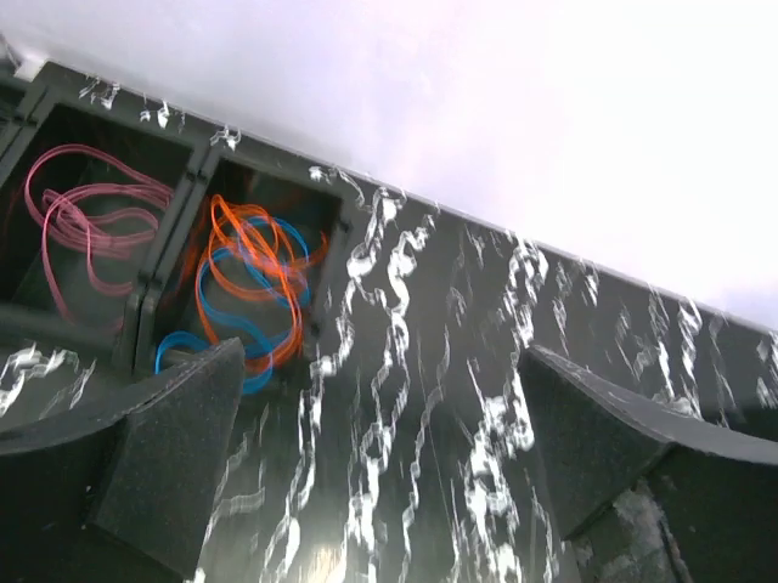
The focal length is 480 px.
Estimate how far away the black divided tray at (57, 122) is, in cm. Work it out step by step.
True span ≈ 17.2 cm
Edges: (40, 337), (116, 115)
Span in the image = √((116 - 40)² + (337 - 115)²) = 235 px
Distance = focal length · true span / span in the image = 480 · 17.2 / 235 = 35.1 cm
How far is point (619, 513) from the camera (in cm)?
8.9
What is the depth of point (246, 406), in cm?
38.6
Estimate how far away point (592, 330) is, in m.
0.506
